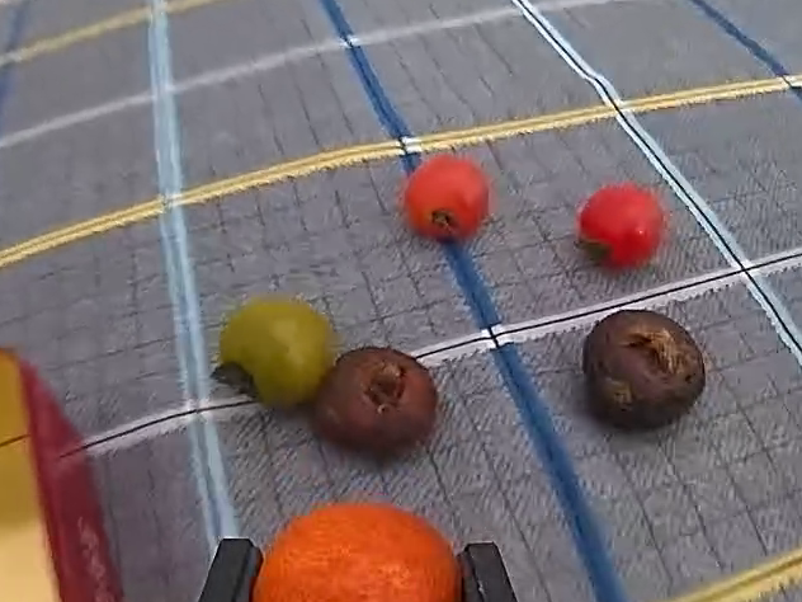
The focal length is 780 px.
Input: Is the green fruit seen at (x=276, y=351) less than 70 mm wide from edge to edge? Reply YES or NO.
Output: YES
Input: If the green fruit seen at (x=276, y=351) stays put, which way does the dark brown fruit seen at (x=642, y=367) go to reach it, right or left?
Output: left
